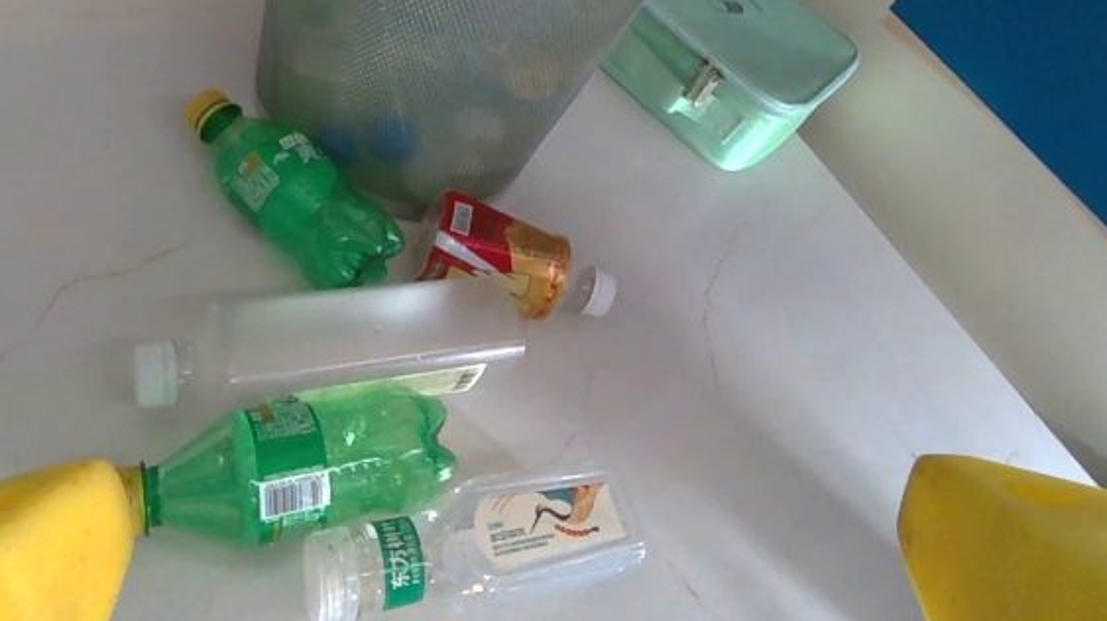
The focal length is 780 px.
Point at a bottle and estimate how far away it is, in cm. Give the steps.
Pixel: (288, 187)
Opposite edges: (254, 221), (321, 155)
Apparent size = sqrt((321 - 254)^2 + (221 - 155)^2) = 94 px
Real size ≈ 5.5 cm
Depth = focal length * real size / apparent size = 780 * 5.5 / 94 = 45.6 cm
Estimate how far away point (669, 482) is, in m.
0.484
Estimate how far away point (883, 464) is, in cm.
56.5
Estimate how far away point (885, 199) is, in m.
0.832
